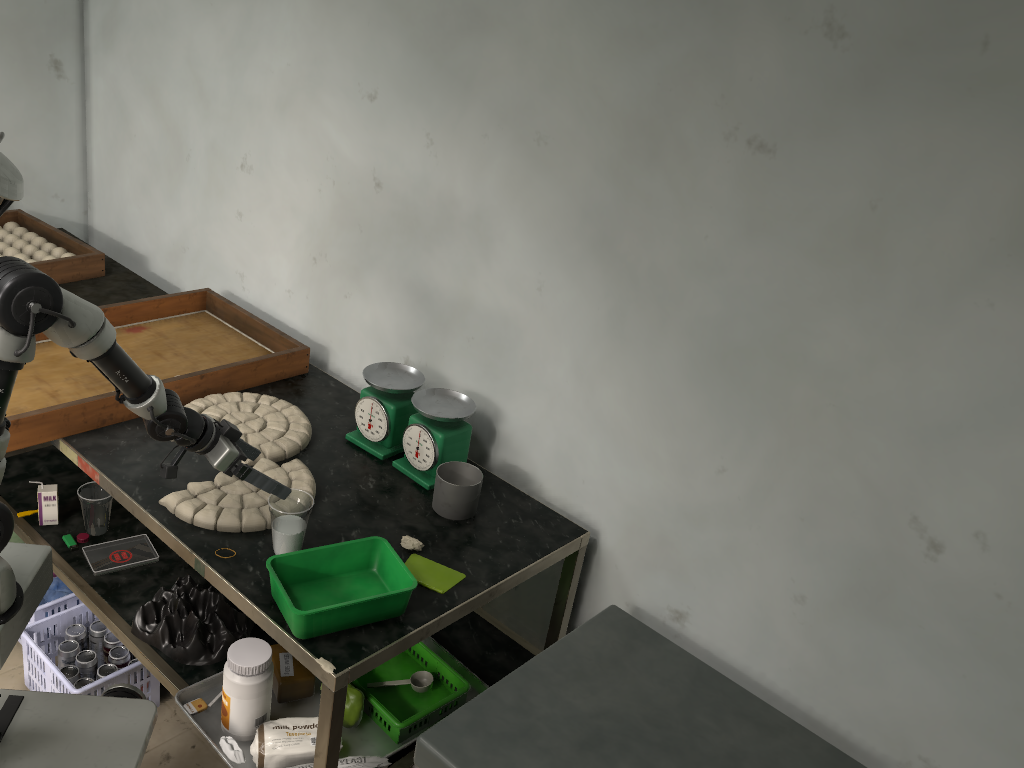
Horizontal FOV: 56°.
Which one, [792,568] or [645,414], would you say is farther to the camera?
[645,414]

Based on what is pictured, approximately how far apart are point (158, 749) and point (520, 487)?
1.222 meters

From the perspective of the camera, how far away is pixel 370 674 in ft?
7.318

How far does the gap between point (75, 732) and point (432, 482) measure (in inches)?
35.40

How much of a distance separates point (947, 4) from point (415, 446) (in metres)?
1.416

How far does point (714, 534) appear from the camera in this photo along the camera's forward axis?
2.051m

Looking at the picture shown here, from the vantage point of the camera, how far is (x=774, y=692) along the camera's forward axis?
2041 millimetres

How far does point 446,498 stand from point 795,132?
41.62 inches

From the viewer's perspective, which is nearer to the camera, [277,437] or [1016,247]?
[1016,247]

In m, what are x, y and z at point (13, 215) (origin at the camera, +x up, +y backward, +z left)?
(0.580, -3.292, 1.716)

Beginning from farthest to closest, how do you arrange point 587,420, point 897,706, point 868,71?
1. point 587,420
2. point 897,706
3. point 868,71

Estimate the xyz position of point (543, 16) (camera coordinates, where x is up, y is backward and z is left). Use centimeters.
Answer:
(78.4, -204.0, -6.7)

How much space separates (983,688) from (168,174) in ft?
8.929

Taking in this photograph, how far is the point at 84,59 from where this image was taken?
3.316 metres

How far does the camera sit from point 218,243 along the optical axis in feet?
9.949

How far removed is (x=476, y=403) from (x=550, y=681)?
2.550 ft

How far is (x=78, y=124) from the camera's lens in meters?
3.390

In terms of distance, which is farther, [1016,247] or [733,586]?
[733,586]

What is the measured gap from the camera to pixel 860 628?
1.876 m

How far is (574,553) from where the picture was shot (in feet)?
7.306

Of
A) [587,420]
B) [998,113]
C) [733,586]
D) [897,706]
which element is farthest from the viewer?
[587,420]

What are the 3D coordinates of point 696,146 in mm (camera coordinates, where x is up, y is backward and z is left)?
(466, -1875, -362)

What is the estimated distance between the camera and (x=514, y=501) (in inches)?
90.10
